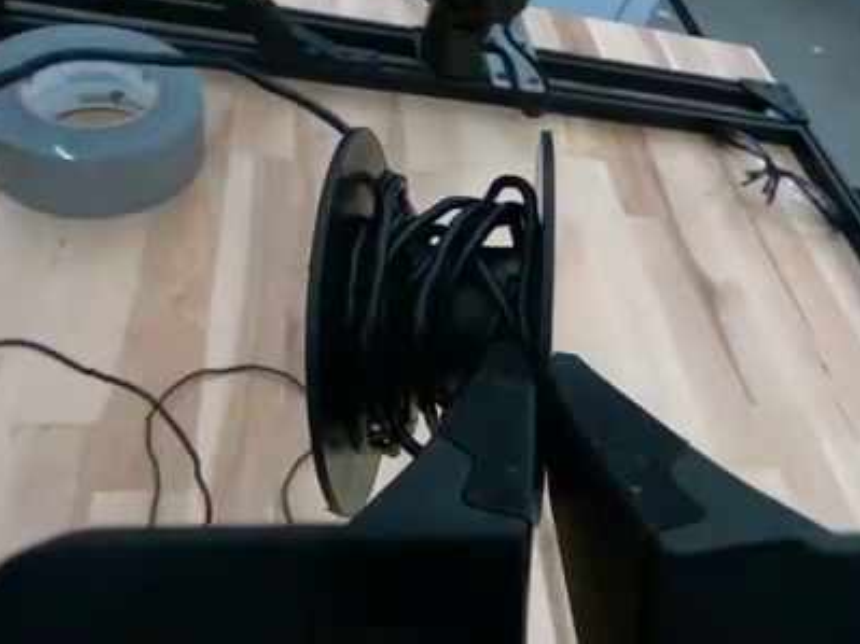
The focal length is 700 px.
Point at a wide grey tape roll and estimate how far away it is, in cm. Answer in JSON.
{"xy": [78, 171], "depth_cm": 40.1}
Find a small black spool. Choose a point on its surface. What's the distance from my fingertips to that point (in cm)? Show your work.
Where the fingertips would meet: pixel (541, 378), depth ≈ 10.9 cm
Small black spool: pixel (395, 378), depth ≈ 12.3 cm
Forward = object depth − fingertip depth = 12.3 − 10.9 = 1.4 cm
Right of the fingertips ≈ -2.4 cm
Down from the fingertips ≈ 0.2 cm
Total distance = √(forward² + right² + down²) = √(1.4² + (-2.4)² + 0.2²) = 2.8 cm
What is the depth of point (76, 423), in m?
0.349
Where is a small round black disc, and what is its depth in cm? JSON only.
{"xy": [343, 457], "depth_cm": 11.6}
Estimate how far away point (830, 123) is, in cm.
242.2
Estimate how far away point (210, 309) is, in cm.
41.2
